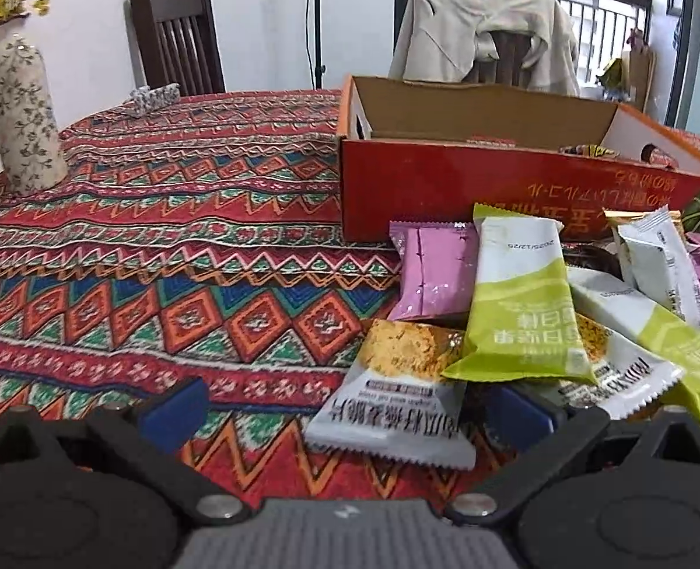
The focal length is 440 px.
From this vantage point, how far off is the floral vase @ (22, 116)?
Answer: 0.320 metres from the camera.
depth from camera for the open red cardboard box @ (521, 187)
Answer: Close to 0.252 metres.
What is the direct line distance between the open red cardboard box @ (521, 187) and the floral vase @ (22, 116)?
Answer: Around 0.451 metres.
